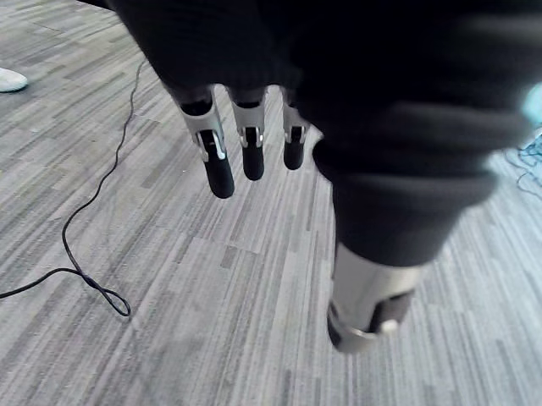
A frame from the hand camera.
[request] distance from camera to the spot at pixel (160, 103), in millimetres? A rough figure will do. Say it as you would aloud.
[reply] one thousand seventy-one millimetres
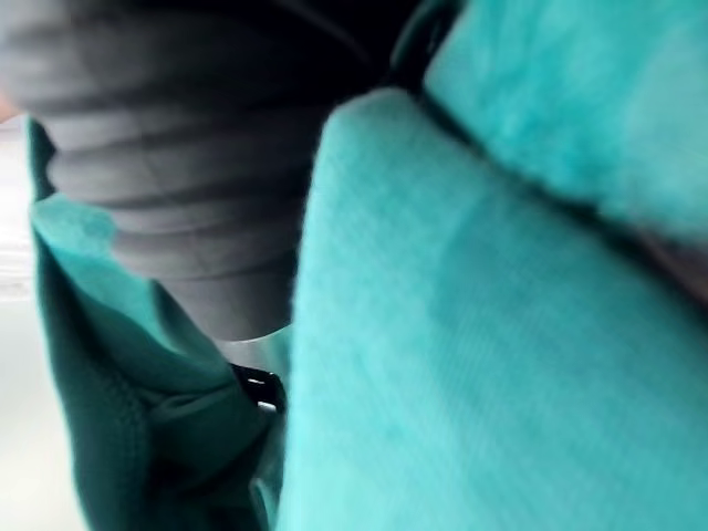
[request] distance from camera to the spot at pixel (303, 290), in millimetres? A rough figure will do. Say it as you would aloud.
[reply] fifty-one millimetres
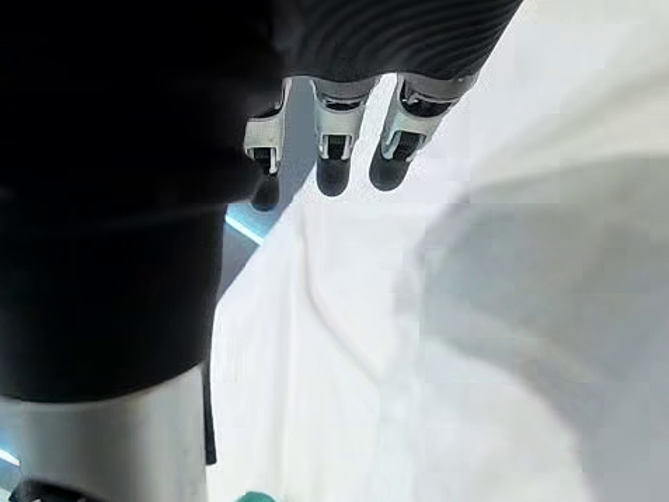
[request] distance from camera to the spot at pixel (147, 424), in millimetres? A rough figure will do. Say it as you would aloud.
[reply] fifty-eight millimetres
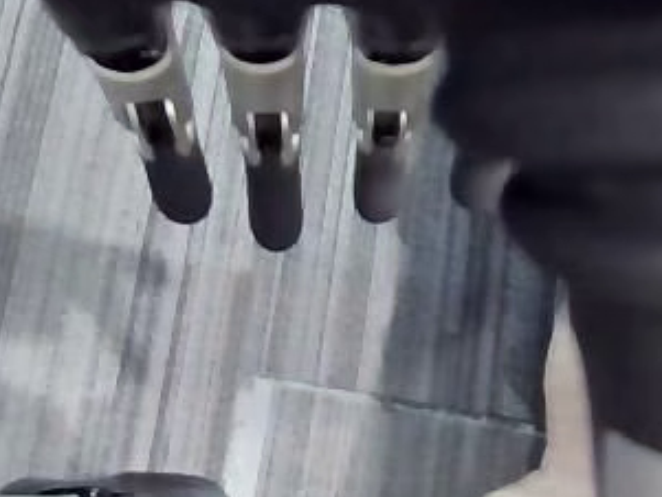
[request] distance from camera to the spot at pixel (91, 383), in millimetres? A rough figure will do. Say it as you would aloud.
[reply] five hundred forty-six millimetres
